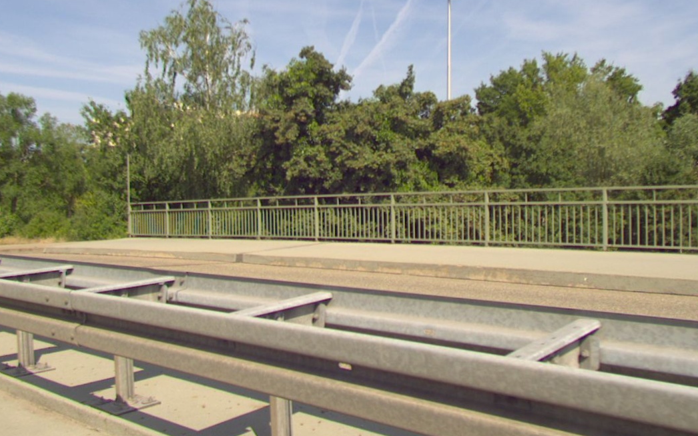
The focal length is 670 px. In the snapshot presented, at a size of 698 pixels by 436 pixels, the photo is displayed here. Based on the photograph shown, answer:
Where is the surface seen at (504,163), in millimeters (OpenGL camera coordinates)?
(4740, 1626, -20555)

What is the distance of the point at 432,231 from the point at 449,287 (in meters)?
6.73

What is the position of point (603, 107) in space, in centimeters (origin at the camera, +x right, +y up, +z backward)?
(1444, 611, -3825)

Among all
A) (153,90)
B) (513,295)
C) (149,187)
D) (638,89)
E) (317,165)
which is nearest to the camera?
(513,295)

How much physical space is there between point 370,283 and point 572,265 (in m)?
3.28

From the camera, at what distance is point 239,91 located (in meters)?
23.4

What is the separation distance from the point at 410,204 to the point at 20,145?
2493 cm

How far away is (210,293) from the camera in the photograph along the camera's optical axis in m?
10.1

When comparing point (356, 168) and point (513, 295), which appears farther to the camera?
point (356, 168)

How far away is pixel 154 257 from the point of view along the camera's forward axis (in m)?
17.2

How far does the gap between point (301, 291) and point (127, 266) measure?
258 inches

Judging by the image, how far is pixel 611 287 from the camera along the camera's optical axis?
993cm

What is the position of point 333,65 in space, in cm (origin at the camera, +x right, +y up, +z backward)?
(-45, 422, -1871)

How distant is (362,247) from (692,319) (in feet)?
29.6

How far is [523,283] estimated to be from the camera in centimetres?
1073

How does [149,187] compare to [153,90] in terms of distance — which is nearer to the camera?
[153,90]

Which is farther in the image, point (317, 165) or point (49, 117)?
point (49, 117)

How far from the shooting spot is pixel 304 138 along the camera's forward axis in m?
19.3

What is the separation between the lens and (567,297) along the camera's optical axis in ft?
29.9

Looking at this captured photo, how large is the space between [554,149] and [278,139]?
495 inches

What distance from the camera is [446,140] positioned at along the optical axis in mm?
17527

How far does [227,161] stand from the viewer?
23.2 m

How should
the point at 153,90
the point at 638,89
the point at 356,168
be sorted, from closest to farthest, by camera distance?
the point at 356,168, the point at 153,90, the point at 638,89
